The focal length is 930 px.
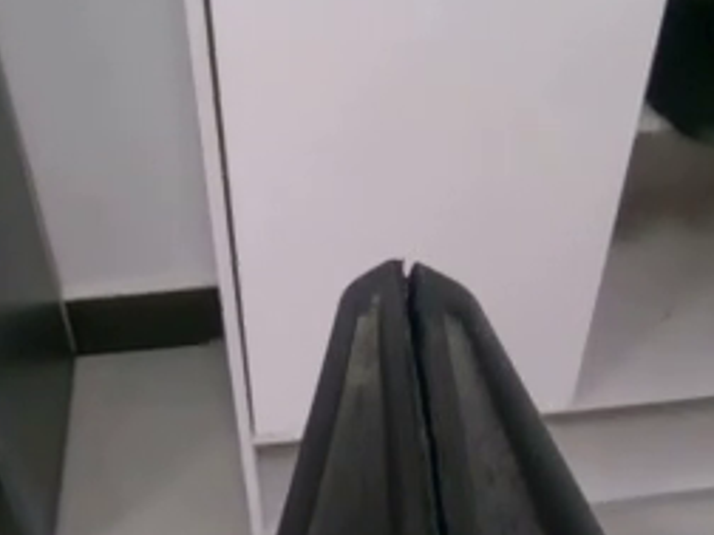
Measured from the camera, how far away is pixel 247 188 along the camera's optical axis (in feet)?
1.697

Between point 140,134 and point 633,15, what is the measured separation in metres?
0.430

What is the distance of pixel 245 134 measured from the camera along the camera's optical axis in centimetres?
49.5

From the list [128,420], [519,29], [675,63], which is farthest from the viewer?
[128,420]

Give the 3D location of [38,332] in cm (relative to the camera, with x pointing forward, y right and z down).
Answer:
(75.2, -26.3, 5.5)

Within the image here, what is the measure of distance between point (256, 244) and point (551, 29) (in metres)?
0.200

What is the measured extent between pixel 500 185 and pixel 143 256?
41.7 centimetres

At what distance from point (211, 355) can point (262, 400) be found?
27.2 centimetres

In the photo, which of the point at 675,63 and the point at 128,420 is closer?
the point at 675,63

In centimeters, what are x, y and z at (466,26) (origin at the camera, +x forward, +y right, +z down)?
(47.2, 5.4, -11.9)

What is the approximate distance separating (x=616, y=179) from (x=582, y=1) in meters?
0.113

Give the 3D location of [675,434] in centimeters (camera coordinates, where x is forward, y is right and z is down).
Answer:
(75.5, 26.0, 13.8)

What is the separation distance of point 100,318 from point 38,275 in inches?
4.40

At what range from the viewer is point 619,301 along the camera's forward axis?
2.488ft

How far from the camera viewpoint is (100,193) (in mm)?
797

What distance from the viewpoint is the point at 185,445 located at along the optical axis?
31.50 inches

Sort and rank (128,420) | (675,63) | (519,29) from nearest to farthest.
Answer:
1. (519,29)
2. (675,63)
3. (128,420)

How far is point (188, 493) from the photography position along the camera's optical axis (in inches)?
30.02

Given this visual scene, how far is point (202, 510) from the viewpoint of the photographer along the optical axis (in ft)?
2.453

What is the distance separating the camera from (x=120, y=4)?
2.304 ft

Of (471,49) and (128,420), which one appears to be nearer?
(471,49)

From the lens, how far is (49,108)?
74.4cm

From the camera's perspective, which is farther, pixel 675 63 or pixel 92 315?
pixel 92 315
